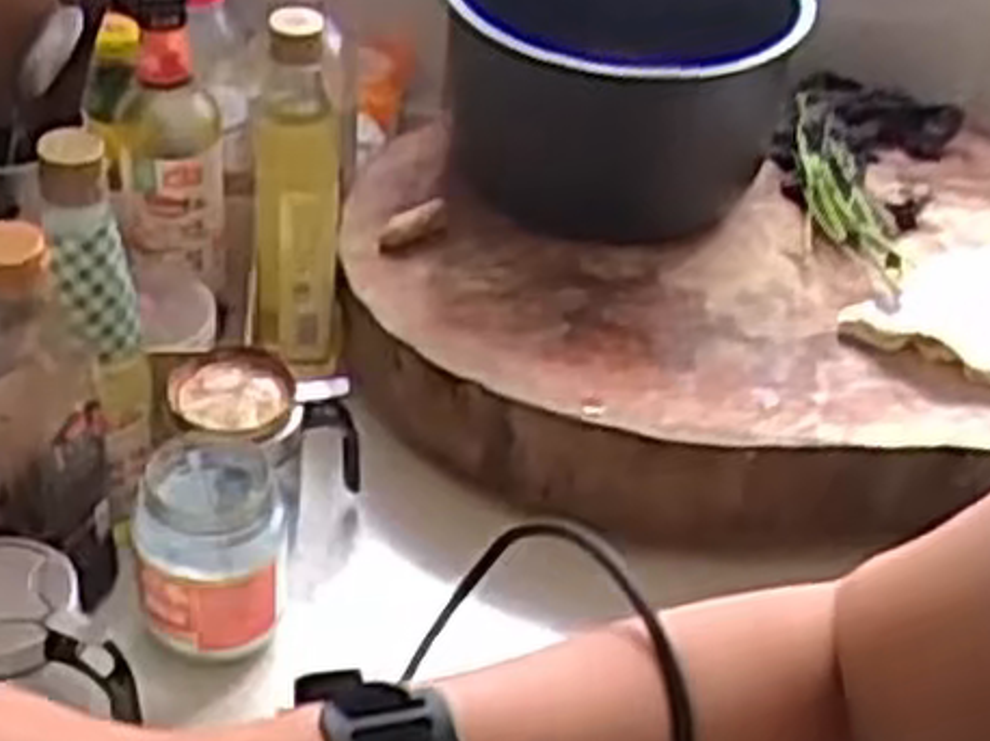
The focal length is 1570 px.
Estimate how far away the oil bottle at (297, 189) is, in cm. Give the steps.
Edges: (297, 6), (297, 373)
Actual size ≈ 22.8 cm
Apparent size = 373 - 6 = 367 px
Depth = focal length * actual size / apparent size = 1570 * 22.8 / 367 = 97.5 cm
